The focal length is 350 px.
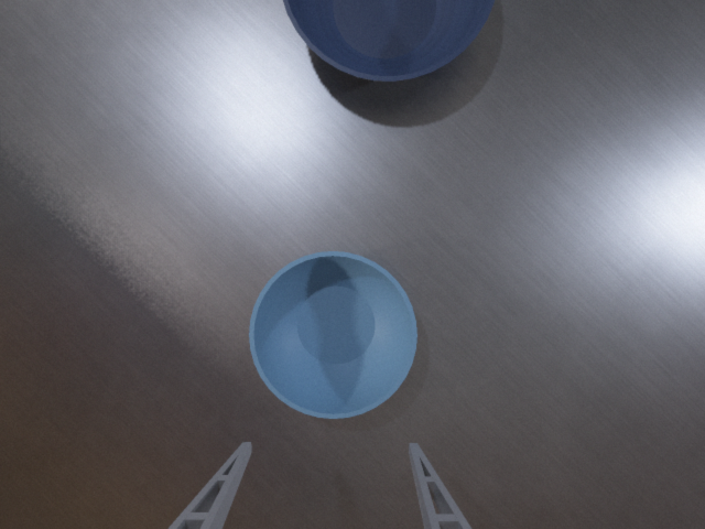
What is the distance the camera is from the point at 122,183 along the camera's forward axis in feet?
0.857

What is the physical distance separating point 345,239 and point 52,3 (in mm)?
275

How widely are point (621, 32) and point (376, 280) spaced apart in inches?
9.90

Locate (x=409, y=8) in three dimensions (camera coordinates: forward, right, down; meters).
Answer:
(0.252, 0.040, -0.182)

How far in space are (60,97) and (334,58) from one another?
205mm

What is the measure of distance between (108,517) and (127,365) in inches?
4.57

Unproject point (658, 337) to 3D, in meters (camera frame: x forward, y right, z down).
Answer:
(0.259, 0.223, 0.054)

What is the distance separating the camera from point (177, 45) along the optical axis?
259mm

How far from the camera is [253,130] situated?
25.9 cm

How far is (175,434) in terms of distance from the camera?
264 millimetres

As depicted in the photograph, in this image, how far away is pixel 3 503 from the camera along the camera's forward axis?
267mm

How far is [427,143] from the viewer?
258mm

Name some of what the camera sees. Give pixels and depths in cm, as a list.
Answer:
- bowl (333, 334): 25.8 cm

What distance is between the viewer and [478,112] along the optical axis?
25.7 centimetres

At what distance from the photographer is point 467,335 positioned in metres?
0.260
